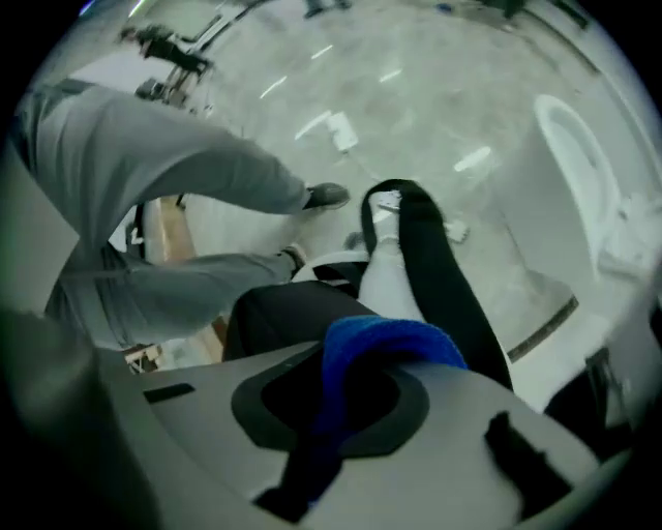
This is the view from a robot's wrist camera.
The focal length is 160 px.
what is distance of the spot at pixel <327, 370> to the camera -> 0.082 m
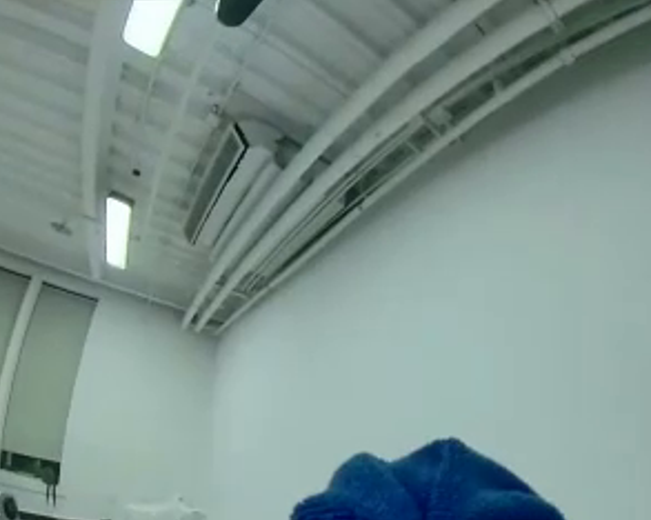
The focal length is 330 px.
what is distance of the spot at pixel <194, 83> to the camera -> 1.431 m
